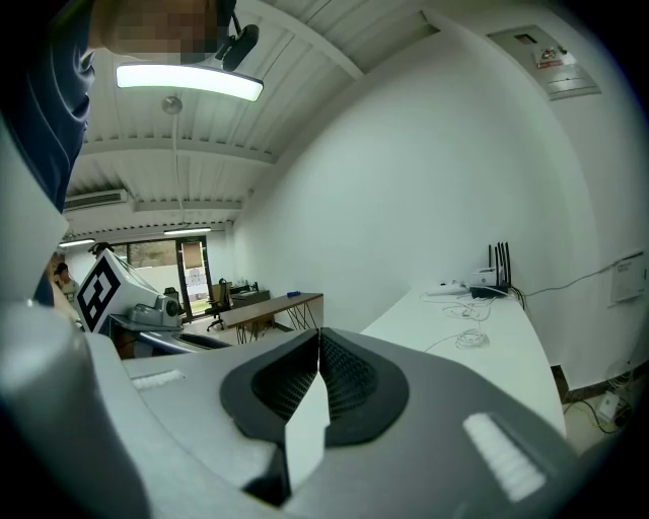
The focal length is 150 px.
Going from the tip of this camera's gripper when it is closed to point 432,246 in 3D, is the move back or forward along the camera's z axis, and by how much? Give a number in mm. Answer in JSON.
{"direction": "forward", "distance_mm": 723}

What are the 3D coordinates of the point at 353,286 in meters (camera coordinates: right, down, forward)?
(0.257, 0.266, 1.290)

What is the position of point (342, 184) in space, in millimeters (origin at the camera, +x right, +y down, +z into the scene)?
(161, -607, 1244)

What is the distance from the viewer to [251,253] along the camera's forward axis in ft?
9.46

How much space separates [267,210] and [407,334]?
93.27 inches

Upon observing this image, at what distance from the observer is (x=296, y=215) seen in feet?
5.70

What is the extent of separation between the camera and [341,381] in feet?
0.24

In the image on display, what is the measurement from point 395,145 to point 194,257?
5094 mm

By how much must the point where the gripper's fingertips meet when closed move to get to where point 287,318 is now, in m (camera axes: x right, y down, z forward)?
(-0.527, 0.886, 2.034)

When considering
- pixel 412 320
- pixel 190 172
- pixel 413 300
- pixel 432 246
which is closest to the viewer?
pixel 412 320

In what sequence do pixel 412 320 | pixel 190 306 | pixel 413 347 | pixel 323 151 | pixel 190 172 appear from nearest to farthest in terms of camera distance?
pixel 413 347 < pixel 412 320 < pixel 323 151 < pixel 190 172 < pixel 190 306

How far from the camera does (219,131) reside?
4.246 feet

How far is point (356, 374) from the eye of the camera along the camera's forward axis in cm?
6.4

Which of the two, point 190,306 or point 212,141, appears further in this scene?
point 190,306

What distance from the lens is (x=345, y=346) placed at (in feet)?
0.24

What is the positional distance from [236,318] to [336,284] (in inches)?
36.63

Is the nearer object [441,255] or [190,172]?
[441,255]

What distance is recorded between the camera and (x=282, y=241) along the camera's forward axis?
2.01 meters

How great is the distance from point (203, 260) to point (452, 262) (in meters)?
5.21

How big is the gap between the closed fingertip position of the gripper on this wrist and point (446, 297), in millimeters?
832

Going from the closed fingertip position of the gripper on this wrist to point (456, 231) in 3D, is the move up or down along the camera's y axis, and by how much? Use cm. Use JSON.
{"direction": "up", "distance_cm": 19.1}

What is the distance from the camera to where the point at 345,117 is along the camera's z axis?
109.2cm

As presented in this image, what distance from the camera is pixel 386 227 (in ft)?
3.38

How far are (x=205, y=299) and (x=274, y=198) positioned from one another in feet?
12.19

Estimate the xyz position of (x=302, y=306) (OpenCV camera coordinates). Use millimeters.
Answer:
(-247, 607, 1753)

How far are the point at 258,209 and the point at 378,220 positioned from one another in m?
2.21
